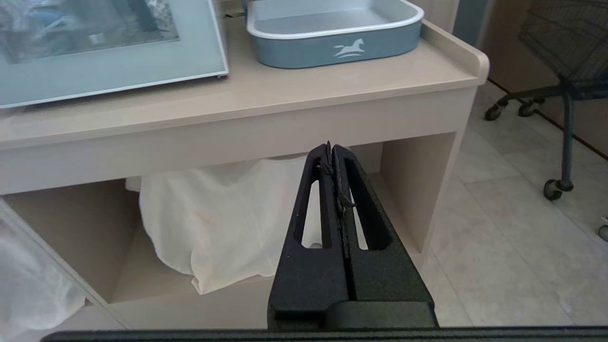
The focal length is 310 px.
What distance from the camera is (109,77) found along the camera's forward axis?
0.494 m

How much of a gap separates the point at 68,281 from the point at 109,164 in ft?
1.520

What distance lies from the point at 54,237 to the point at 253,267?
0.424 metres

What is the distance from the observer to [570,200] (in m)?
1.385

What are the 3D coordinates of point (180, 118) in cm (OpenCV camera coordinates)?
(-18.7, -7.9, 45.9)

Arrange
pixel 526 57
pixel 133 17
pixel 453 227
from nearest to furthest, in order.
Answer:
pixel 133 17 → pixel 453 227 → pixel 526 57

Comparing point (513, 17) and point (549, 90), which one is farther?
point (513, 17)

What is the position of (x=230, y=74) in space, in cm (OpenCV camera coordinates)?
(-13.9, -17.7, 56.3)

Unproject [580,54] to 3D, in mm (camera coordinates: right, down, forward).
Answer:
(1121, -476, 1252)

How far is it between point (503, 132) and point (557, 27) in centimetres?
55.6

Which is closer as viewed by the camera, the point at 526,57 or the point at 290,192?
the point at 290,192

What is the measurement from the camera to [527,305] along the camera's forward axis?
3.537 ft

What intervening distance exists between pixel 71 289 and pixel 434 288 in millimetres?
1130

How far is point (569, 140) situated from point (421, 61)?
1.149 m

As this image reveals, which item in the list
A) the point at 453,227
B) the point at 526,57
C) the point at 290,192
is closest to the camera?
the point at 290,192

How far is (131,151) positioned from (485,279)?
124.1 cm

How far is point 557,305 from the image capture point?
1.074m

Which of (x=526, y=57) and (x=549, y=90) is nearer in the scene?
(x=549, y=90)

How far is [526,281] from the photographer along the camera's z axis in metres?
1.135

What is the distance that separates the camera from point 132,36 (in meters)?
0.467

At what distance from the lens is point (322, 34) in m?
0.528

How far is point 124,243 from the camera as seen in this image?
2.820ft

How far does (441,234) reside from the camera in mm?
1289
